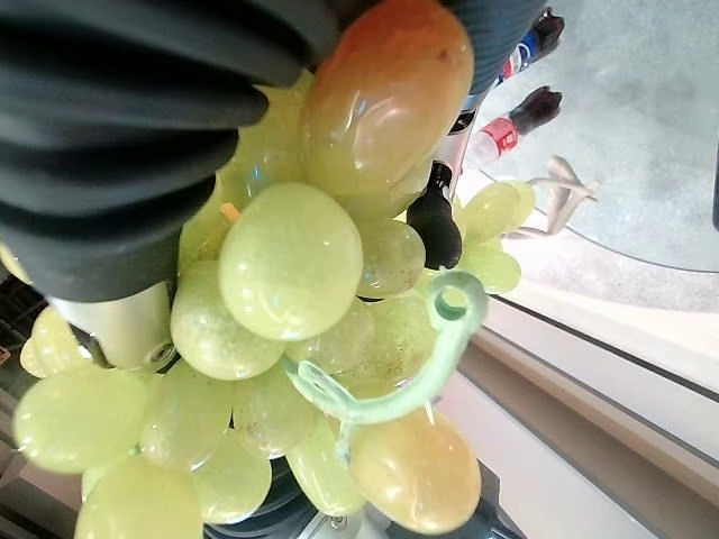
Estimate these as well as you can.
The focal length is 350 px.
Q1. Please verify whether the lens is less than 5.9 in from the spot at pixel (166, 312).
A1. Yes.

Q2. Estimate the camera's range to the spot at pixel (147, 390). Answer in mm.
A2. About 83 mm.

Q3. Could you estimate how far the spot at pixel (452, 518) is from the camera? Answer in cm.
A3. About 8.7 cm.

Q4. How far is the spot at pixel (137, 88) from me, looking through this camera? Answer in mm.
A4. About 40 mm.

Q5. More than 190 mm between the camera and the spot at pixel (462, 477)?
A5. No.

